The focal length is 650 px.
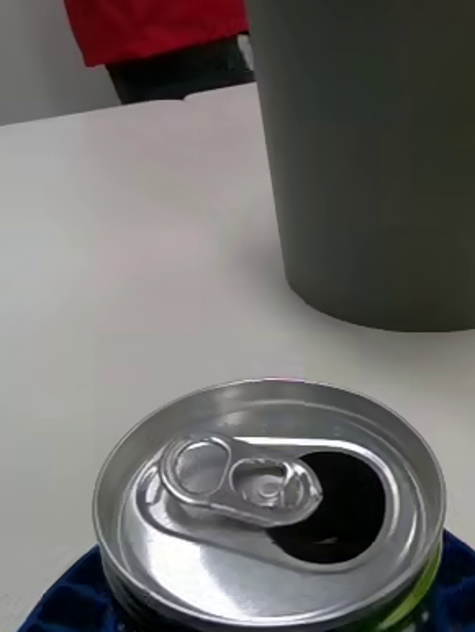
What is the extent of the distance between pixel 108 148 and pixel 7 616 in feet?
1.844

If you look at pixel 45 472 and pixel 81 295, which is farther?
pixel 81 295

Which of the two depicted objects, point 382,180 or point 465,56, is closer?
point 465,56

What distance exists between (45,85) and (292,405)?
3.535 ft

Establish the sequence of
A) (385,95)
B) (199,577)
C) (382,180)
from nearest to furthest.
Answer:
(199,577), (385,95), (382,180)

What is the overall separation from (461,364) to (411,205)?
7.9 centimetres

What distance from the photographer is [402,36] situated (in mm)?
254

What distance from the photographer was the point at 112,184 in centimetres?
57.9

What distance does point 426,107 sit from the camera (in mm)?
267

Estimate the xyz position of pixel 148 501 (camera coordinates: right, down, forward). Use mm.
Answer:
(-15, 31, 106)

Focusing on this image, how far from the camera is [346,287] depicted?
33.3 cm

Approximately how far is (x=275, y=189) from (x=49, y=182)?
0.312 meters

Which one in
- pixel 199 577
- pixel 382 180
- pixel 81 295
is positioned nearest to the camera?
pixel 199 577

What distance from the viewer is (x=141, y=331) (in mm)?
348

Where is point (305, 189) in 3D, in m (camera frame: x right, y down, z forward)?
(0.034, -0.063, 0.322)

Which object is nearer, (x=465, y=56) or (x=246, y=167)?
(x=465, y=56)

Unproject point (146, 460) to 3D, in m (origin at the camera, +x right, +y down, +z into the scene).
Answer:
(-0.016, 0.026, 0.114)

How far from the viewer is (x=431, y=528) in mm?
98

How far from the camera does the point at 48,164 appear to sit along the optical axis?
2.109 feet

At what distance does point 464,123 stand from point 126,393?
18.9cm

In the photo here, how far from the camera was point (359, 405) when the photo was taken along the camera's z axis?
12.1cm

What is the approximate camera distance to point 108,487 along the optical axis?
0.357ft

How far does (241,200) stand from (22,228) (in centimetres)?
16.9
